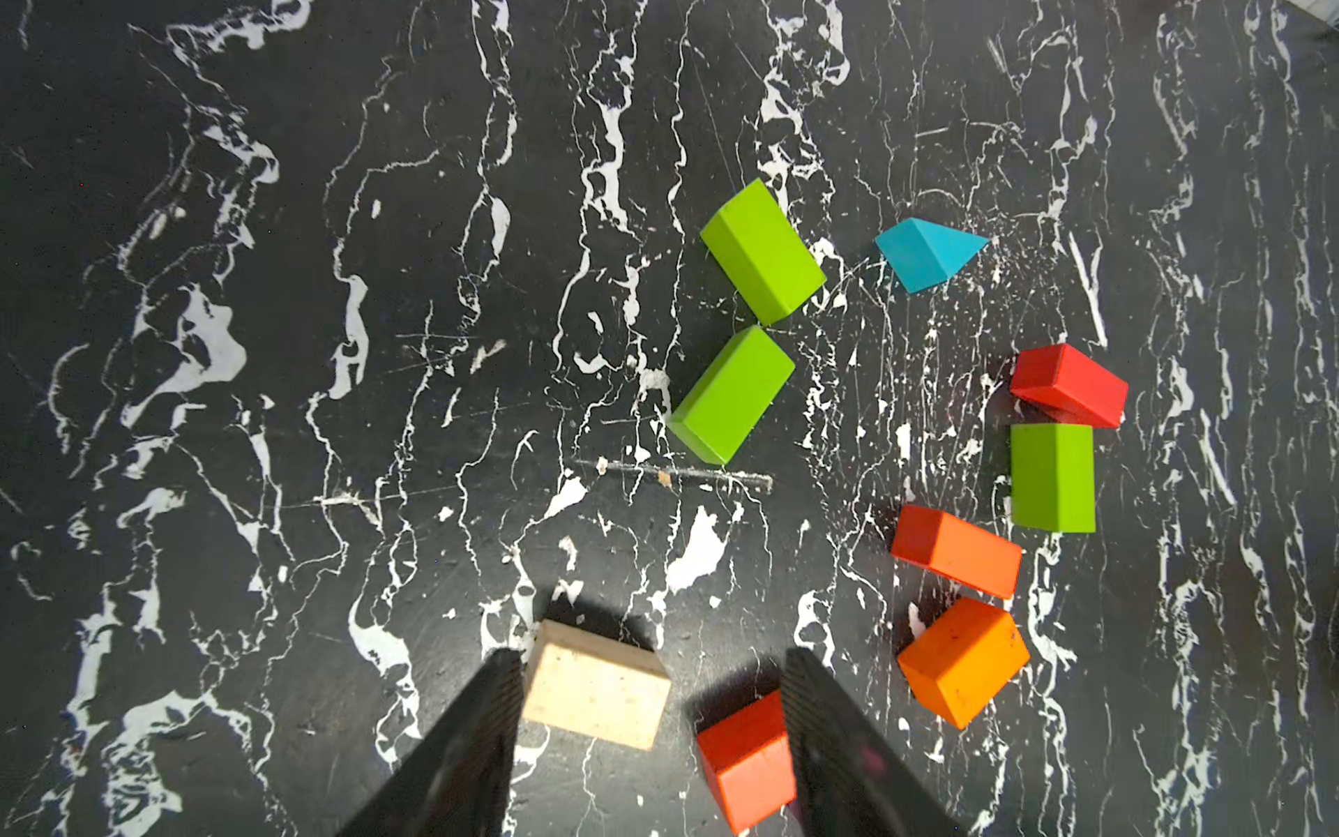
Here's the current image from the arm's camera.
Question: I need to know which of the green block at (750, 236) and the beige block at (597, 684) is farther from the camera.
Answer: The green block.

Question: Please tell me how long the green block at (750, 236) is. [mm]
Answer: Around 59mm.

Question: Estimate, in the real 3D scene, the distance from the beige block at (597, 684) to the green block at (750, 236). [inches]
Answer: Around 8.0in.

